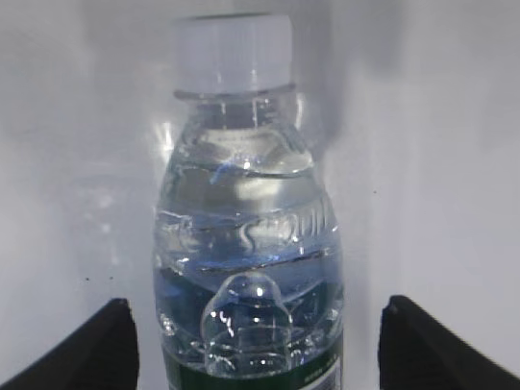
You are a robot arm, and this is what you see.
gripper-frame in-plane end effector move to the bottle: Left 0.2 centimetres, up 0.7 centimetres
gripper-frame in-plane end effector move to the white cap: Left 0.4 centimetres, up 5.6 centimetres
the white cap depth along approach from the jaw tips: 6.4 centimetres
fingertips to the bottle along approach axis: 1.2 centimetres
